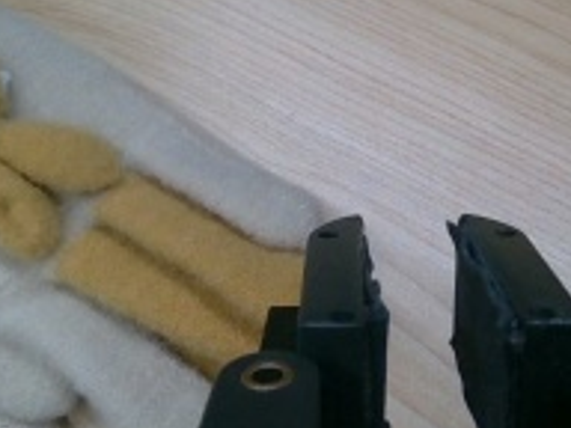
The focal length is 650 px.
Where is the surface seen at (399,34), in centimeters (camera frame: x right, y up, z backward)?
(3.9, 6.1, -21.7)

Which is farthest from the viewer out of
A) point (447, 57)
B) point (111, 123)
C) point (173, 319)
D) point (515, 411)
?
point (447, 57)

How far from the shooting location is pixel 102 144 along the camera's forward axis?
0.565 ft

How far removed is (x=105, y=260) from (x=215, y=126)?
0.07 m

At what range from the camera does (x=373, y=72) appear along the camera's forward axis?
212 mm

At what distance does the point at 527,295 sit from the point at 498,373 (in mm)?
10

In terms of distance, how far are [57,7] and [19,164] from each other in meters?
0.11

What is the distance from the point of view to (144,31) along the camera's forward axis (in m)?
0.23

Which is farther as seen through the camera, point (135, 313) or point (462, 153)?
point (462, 153)

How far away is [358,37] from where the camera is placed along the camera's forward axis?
21.9cm

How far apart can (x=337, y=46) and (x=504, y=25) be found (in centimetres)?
5.7

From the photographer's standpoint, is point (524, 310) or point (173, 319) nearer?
point (524, 310)

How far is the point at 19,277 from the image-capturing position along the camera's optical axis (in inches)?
6.48

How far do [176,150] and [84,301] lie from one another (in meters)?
0.05

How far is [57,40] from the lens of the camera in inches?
7.85

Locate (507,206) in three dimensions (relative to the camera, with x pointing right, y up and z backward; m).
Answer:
(0.065, 0.002, -0.183)

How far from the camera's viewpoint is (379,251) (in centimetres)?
18.3

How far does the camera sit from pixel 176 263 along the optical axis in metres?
0.16

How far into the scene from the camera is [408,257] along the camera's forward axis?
0.18 meters

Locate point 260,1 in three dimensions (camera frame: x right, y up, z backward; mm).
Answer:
(-8, 76, -233)

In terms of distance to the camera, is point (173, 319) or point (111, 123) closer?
point (173, 319)

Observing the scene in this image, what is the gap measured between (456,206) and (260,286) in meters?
0.07

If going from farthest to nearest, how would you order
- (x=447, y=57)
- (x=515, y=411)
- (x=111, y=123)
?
(x=447, y=57), (x=111, y=123), (x=515, y=411)
